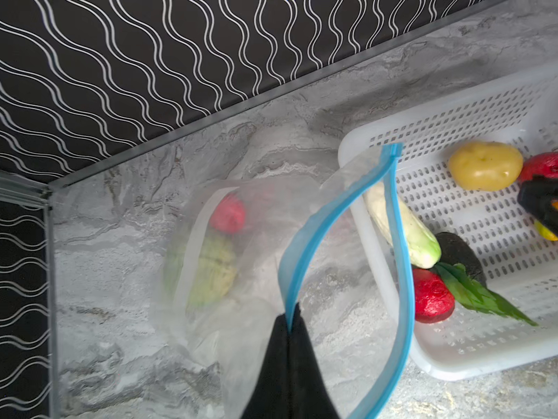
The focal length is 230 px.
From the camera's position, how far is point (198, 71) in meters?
0.397

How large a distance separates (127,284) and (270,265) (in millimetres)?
241

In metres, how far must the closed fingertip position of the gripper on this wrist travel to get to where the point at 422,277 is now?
0.257

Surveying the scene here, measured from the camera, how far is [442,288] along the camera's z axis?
27.2 cm

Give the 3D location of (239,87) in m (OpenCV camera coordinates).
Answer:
(-0.075, -0.221, 0.449)

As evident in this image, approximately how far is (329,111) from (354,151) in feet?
0.524

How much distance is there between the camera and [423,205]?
347 millimetres

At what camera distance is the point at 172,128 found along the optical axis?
487 mm

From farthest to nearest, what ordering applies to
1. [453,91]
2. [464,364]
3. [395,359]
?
[453,91], [464,364], [395,359]

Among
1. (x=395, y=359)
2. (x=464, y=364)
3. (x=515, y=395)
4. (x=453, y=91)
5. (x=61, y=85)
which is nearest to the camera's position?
(x=395, y=359)

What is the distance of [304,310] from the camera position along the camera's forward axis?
0.351m

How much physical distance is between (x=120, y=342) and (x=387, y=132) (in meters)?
0.491

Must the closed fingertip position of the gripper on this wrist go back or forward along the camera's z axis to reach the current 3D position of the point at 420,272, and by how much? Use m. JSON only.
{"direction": "forward", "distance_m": 0.195}

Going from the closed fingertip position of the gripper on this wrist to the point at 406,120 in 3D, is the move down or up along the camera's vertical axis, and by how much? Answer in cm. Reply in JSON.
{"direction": "up", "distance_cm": 15.0}

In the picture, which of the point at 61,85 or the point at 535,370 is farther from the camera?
the point at 61,85

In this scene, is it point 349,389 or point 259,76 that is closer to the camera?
point 349,389

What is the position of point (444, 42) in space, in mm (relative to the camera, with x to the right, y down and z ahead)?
(311, -292, 404)

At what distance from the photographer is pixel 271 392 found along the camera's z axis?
0.064 metres

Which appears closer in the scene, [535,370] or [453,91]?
[535,370]

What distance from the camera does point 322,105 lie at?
41.9cm

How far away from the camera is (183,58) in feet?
1.221

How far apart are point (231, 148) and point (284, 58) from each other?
0.185 metres

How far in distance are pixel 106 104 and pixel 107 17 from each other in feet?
0.462

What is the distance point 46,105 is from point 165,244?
0.267 metres

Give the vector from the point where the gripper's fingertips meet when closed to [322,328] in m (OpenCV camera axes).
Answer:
(0.058, 0.112, 0.245)

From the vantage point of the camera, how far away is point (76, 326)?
410mm

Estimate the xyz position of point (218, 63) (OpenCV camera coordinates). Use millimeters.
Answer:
(-102, -234, 396)
